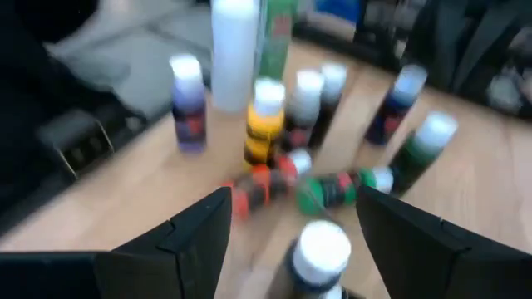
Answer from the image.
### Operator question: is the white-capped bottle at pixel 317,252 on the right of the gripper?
yes

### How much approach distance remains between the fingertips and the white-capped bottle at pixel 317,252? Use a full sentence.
The gripper's remaining advance to be level with the white-capped bottle at pixel 317,252 is 1.7 centimeters.

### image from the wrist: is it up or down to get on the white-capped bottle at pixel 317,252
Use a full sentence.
In image space, the end effector points at the white-capped bottle at pixel 317,252 after moving down.

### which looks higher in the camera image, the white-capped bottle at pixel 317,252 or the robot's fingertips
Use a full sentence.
The robot's fingertips are higher in the camera image.

